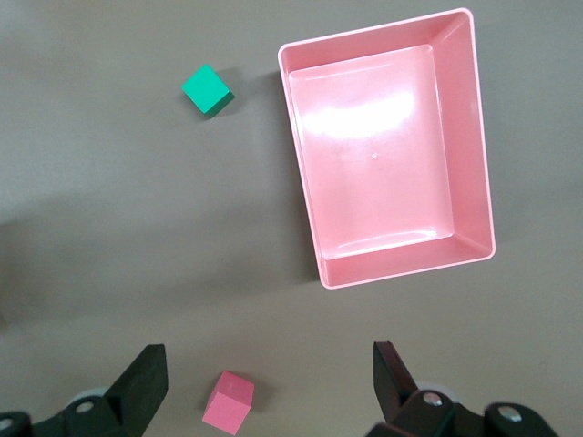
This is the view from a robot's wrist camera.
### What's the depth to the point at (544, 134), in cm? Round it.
54 centimeters.

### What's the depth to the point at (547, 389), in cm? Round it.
62 centimeters.

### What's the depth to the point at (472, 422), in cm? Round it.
10 centimeters.

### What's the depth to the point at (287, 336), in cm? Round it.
60 centimeters.

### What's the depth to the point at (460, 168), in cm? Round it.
51 centimeters.

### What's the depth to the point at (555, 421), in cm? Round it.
63 centimeters.

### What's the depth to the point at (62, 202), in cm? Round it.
56 centimeters.

